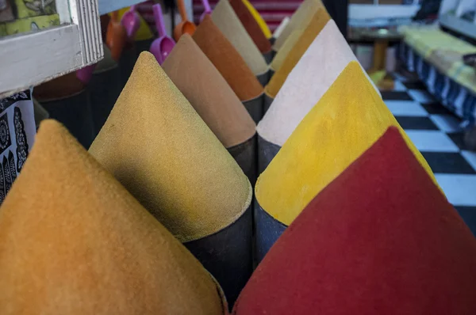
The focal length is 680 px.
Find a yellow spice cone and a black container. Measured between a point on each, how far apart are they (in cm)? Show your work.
Yellow spice cone: pixel (170, 157), depth ≈ 136.9 cm
Black container: pixel (228, 255), depth ≈ 141.8 cm
Offset in the image plane ≈ 23.4 cm
Depth offset = 141.8 - 136.9 = 4.9 cm
Total distance = sqrt(offset in the image plane^2 + depth offset^2) = sqrt(23.4^2 + 4.9^2) = 23.9 cm
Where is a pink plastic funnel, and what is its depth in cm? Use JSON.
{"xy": [163, 39], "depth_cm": 220.8}
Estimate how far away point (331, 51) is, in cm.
174.8
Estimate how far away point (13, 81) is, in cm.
114.7
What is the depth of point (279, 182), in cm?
144.6
